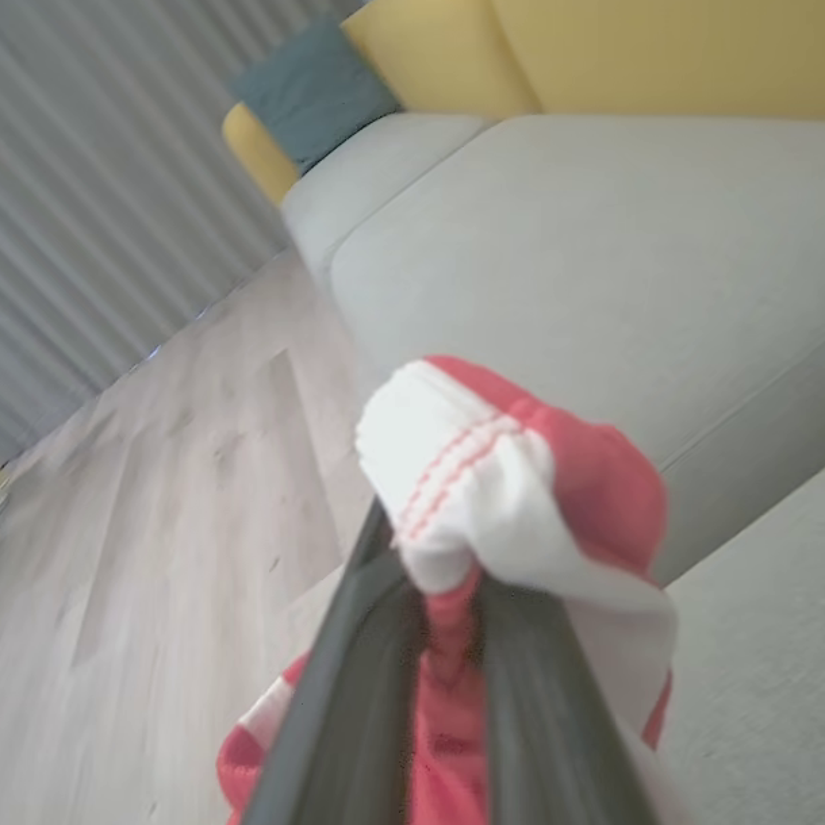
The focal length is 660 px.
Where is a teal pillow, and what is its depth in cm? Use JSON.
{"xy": [313, 92], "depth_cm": 235.2}
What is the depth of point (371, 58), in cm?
239.6
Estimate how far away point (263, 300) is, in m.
2.892
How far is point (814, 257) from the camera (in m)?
0.526
